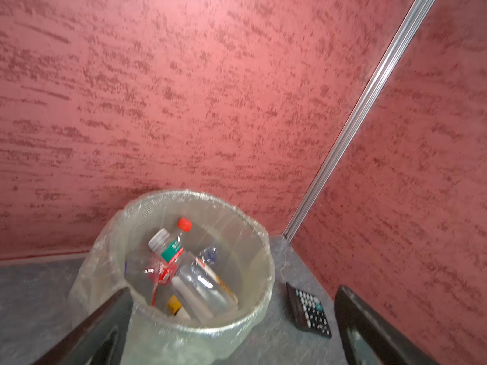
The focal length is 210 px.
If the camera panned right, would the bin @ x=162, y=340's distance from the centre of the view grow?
yes
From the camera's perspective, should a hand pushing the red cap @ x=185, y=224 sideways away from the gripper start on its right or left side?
right
